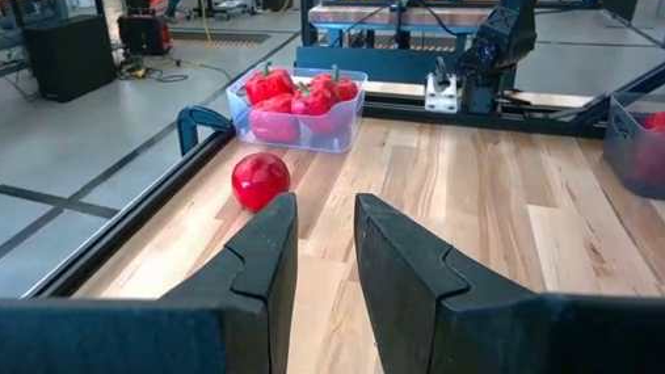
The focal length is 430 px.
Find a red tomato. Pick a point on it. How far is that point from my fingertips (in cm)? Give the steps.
Where the fingertips would meet: pixel (330, 215), depth ~ 11.0 cm
Red tomato: pixel (260, 179), depth ~ 47.0 cm
Ahead = object depth - fingertip depth = 47.0 - 11.0 = 36.0 cm
Right of the fingertips ~ -4.4 cm
Down from the fingertips ~ 2.2 cm
Distance = sqrt(ahead**2 + right**2 + down**2) = sqrt(36.0**2 + (-4.4)**2 + 2.2**2) = 36.3 cm
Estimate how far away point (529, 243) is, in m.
0.424
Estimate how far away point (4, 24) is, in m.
3.445
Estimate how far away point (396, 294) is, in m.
0.074
